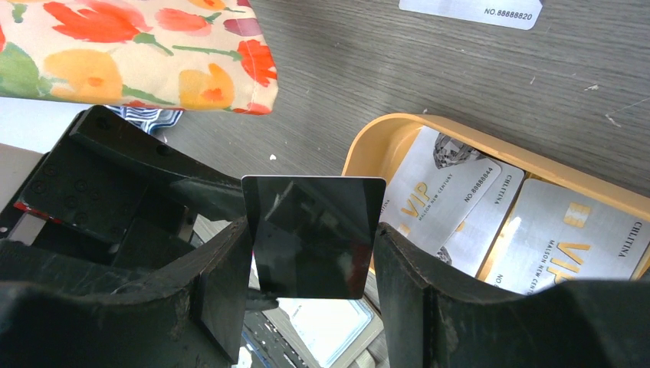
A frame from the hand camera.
Q: How far is pixel 564,145 from where the picture was taken? Answer in m. Tell me briefly.
A: I'd estimate 0.168 m.
Q: Can you tell if pixel 272,219 is closer to the camera than pixel 526,231?
A: Yes
Q: Is pixel 414,249 or pixel 221,178 the nearer one? Tell me briefly.
A: Pixel 414,249 is closest.
